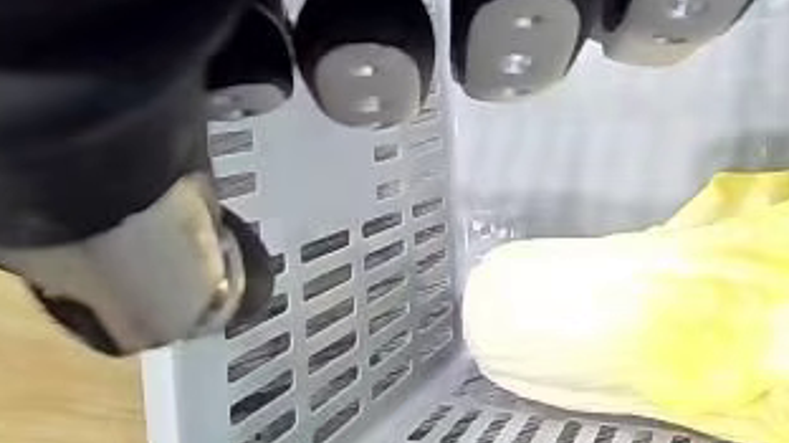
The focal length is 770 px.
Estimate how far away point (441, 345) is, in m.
0.36
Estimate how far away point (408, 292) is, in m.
0.35
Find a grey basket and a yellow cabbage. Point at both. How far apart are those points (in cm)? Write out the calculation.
Grey basket: at (312, 274), depth ~ 29.3 cm
Yellow cabbage: at (734, 307), depth ~ 29.4 cm
Gap in the image plane ~ 16.2 cm
Depth gap = 29.4 - 29.3 = 0.1 cm
Total distance = sqrt(gap in the image plane**2 + depth gap**2) = sqrt(16.2**2 + 0.1**2) = 16.2 cm
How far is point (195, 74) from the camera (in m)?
0.07
